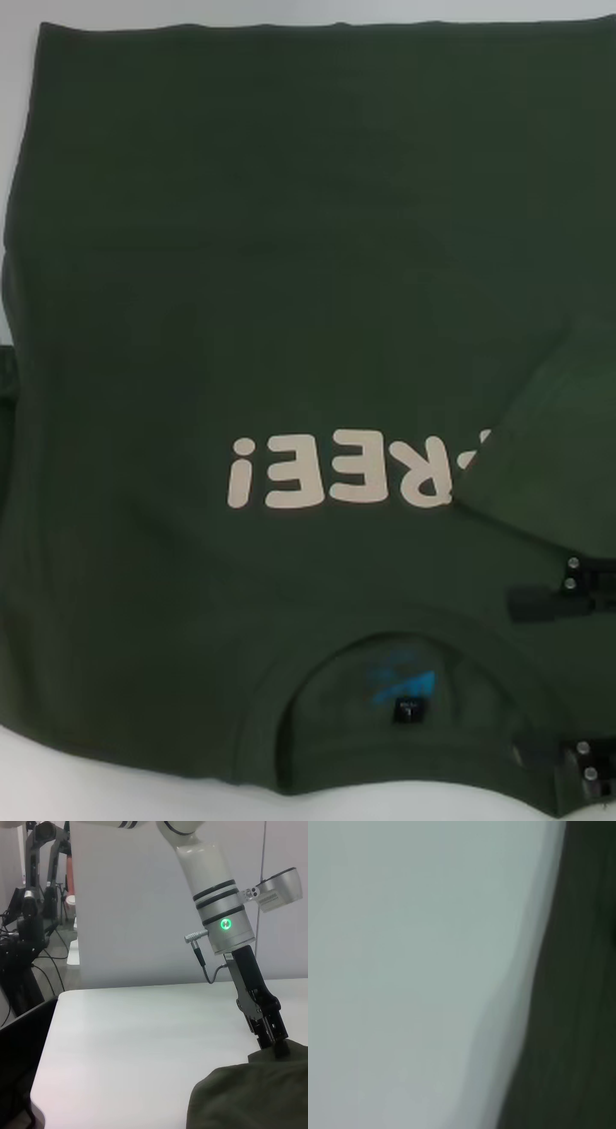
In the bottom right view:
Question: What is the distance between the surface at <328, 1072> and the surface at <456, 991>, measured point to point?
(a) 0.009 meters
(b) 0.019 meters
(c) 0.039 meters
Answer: c

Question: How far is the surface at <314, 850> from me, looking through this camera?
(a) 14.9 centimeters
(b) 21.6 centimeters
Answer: b

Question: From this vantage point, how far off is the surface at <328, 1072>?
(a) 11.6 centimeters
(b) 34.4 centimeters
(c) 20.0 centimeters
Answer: c

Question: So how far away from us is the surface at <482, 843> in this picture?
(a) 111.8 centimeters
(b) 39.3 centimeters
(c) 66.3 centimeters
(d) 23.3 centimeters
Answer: d

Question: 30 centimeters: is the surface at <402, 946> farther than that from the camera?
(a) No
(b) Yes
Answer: a

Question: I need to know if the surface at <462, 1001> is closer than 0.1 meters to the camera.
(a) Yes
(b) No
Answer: b

